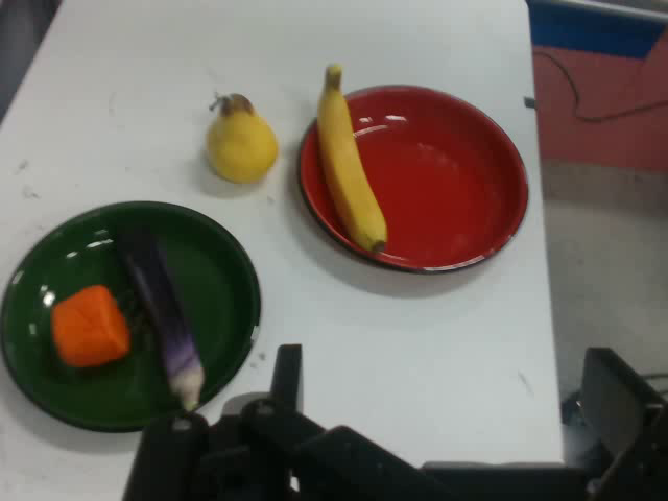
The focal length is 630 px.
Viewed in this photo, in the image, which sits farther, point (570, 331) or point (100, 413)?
point (570, 331)

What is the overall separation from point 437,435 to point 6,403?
36.3cm

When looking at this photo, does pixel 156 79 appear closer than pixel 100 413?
No

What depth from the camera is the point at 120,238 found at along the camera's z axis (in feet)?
1.895

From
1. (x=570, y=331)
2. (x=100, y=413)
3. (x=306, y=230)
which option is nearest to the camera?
(x=100, y=413)

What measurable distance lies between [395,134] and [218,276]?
261 mm

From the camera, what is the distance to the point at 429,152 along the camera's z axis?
701mm

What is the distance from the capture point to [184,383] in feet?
1.650

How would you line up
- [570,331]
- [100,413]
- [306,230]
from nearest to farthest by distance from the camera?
[100,413], [306,230], [570,331]

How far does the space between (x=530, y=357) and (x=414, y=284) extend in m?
0.127

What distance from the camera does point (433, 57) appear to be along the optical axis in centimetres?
78.0

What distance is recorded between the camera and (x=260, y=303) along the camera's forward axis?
1.849 feet

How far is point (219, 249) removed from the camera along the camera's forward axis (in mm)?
594

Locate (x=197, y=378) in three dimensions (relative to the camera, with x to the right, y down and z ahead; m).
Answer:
(-0.109, 0.103, 0.507)

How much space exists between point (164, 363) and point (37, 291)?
5.45 inches

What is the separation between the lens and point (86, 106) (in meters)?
0.690

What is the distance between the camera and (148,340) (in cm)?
55.2

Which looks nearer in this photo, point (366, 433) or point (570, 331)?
point (366, 433)

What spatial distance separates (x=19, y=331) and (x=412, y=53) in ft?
1.757

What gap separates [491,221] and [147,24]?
467mm

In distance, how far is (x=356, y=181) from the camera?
61.7 centimetres

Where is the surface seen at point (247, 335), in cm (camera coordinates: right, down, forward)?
(-7.5, 7.4, 54.2)

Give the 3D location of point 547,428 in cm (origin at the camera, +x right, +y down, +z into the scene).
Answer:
(18.7, 15.7, 55.9)
